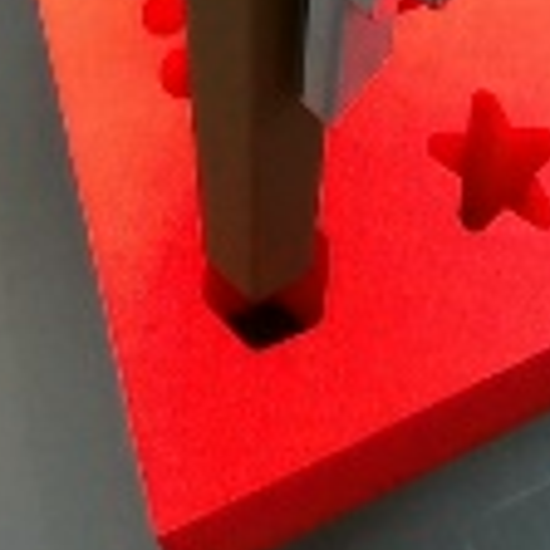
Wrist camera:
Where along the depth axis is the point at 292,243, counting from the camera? 189 millimetres
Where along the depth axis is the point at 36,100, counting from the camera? 288 millimetres
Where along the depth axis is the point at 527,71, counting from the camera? 234 millimetres
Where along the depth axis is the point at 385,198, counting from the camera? 217 millimetres
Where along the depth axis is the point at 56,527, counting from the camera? 232 millimetres
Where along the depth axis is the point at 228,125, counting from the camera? 155 millimetres
